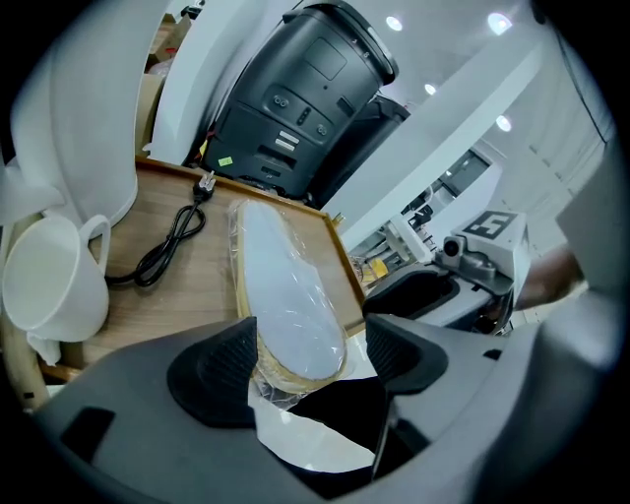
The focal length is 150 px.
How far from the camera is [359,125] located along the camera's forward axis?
819mm

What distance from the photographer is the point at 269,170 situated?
0.667m

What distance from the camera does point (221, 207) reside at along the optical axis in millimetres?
215

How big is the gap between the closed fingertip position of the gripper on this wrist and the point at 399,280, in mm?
94

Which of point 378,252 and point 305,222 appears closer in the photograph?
point 305,222

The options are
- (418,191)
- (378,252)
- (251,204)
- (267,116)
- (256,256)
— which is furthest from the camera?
(378,252)

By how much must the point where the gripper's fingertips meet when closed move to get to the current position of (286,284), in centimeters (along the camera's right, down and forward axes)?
(-4.1, -0.7, 6.9)

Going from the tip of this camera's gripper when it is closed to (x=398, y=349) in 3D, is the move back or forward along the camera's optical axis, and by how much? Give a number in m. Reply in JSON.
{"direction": "back", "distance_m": 0.055}

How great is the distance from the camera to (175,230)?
0.143 meters

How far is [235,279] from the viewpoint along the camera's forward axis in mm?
174

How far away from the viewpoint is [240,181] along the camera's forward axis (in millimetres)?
654

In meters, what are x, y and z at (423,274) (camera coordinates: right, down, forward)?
(0.121, 0.029, 0.139)

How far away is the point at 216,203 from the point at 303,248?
0.174m

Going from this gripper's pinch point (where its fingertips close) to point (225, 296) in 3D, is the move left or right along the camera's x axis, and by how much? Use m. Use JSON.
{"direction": "left", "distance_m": 0.112}

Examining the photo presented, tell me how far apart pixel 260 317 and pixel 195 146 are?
0.944 m

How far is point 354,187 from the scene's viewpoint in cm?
71.1

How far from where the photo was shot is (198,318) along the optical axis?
0.405 ft

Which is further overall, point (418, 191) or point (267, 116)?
point (418, 191)

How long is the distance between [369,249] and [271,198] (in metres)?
1.385

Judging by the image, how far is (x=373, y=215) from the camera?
2.219 ft

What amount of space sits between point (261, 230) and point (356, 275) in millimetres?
222

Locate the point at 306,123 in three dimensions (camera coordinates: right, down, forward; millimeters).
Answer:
(-29, -547, 538)

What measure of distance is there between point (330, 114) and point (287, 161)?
30.6cm

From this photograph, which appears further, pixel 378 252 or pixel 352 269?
pixel 378 252

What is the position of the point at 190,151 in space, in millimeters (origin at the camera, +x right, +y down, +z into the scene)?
(-652, -515, 565)

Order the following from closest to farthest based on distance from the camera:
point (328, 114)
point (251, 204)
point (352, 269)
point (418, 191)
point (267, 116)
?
point (251, 204) < point (352, 269) < point (267, 116) < point (328, 114) < point (418, 191)

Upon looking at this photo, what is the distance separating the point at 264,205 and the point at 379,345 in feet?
0.835
